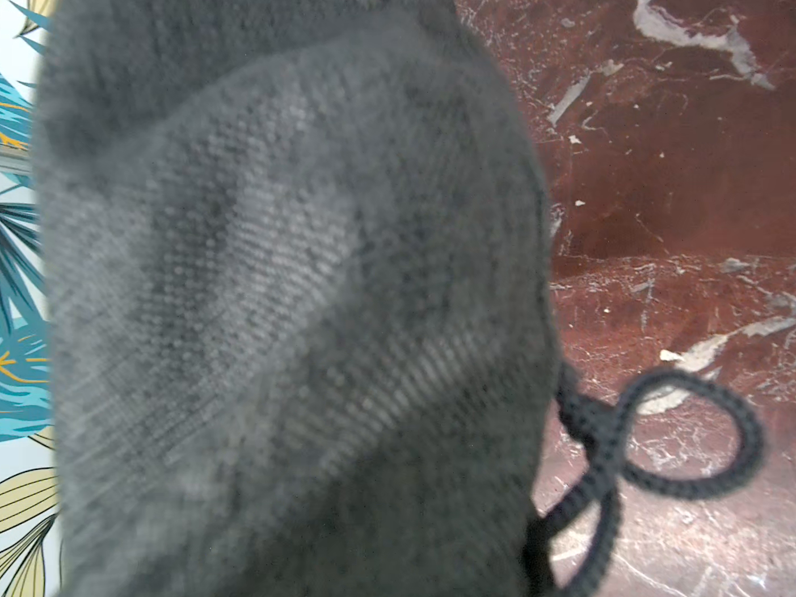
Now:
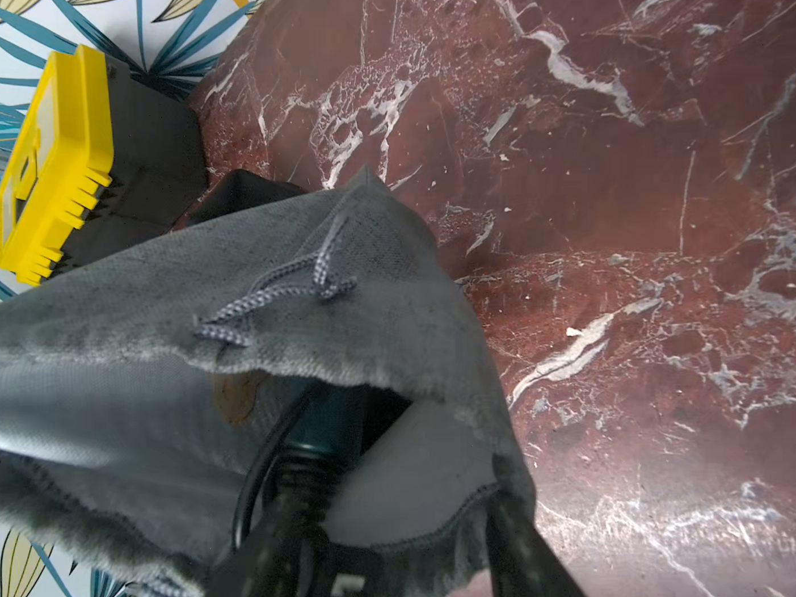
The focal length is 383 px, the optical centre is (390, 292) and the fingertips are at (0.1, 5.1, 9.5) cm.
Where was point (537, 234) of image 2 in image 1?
[620, 232]
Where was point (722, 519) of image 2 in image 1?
out of view
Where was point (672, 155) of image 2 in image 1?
out of view
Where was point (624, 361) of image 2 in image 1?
[744, 397]
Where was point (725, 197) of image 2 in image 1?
out of view
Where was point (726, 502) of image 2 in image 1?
out of view
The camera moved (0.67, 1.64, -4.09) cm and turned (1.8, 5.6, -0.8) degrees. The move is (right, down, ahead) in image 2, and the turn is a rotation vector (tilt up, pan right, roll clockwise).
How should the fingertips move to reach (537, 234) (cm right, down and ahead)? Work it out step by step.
Same point in image 1: (620, 232)
Lens distortion: small
With the camera's turn undone = (620, 232) rotated by (-1.8, -5.6, 0.8) degrees = (572, 250)
Shift in x = 572 - 537 = 35 px
Pixels from centre = 572 - 390 = 182 px
Depth = (focal length · move right - pixels from centre · move ahead) / shift = (383 · 0.67 - 182 · (-4.09)) / 35 = (256.61 - (-744.38)) / 35 = 1000.99 / 35 = 28.6 cm
Right of the camera ≈ 11.0 cm
Down from the camera ≈ -4.0 cm
Offset = (right, down, depth) - fingertips = (11.0, -4.0, 28.6) - (0.1, 5.1, 9.5) = (10.9, -9.1, 19.1) cm
Between the fingers? no
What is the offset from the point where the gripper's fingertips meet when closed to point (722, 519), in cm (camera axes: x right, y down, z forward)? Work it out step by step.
Same point in image 1: out of view, so can't triangulate
Estimated depth ≈ 22.1 cm
Right of the camera ≈ 19.2 cm
Down from the camera ≈ 12.3 cm
Offset = (right, down, depth) - fingertips = (19.2, 12.3, 22.1) - (0.1, 5.1, 9.5) = (19.1, 7.2, 12.6) cm
Between the fingers? no
